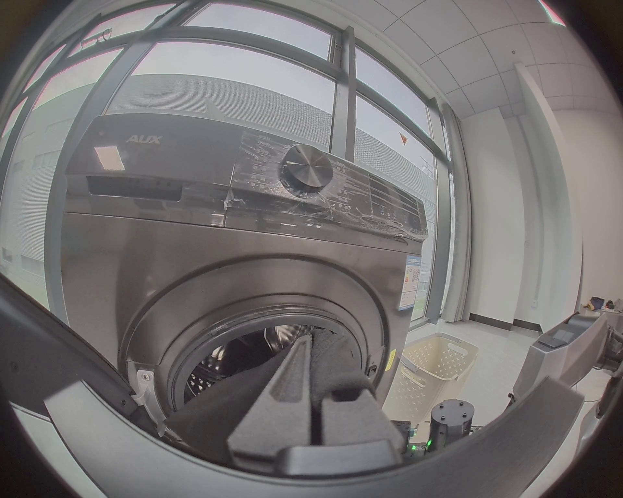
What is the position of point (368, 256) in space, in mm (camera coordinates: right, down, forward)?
(85, 13, 243)

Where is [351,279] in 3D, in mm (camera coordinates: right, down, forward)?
(59, 47, 241)

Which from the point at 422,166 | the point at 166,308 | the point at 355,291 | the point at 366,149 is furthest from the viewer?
the point at 422,166

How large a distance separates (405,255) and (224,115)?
41.98 inches

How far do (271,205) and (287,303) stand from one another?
0.391 ft

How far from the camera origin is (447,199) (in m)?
1.538

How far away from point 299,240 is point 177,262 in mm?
132

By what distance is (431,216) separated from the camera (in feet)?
5.140

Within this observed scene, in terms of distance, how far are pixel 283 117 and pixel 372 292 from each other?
1075 millimetres

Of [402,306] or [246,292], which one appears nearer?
[246,292]

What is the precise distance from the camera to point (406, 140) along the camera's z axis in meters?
1.340

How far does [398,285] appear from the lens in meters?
0.288

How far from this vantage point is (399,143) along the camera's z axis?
1.284 m

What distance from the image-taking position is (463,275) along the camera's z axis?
4.774ft

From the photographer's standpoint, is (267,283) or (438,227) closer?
(267,283)

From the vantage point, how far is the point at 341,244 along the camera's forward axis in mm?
219

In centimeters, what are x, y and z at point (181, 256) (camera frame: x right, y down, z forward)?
(-12.7, 0.8, 14.0)

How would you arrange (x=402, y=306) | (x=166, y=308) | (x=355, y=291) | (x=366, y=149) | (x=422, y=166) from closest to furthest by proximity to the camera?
(x=166, y=308) → (x=355, y=291) → (x=402, y=306) → (x=366, y=149) → (x=422, y=166)

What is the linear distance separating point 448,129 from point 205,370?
3.232 metres

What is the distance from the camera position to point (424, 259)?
1.521m

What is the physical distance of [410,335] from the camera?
50.74 inches

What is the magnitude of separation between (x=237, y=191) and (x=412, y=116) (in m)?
2.200
